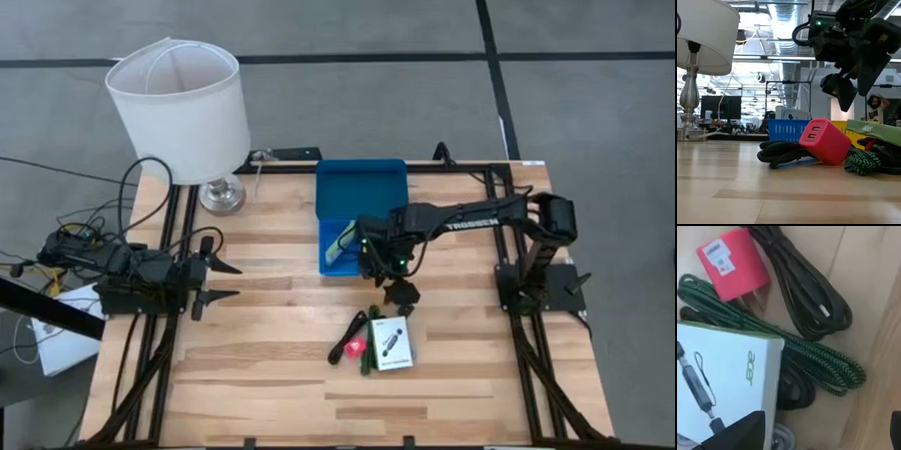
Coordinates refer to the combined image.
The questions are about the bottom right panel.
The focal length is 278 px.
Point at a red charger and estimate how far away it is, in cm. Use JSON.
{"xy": [733, 265], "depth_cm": 18.3}
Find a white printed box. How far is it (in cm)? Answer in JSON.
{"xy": [716, 379], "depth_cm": 18.0}
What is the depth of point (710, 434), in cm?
19.0
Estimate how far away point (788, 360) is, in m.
0.197
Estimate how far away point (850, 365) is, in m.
0.182
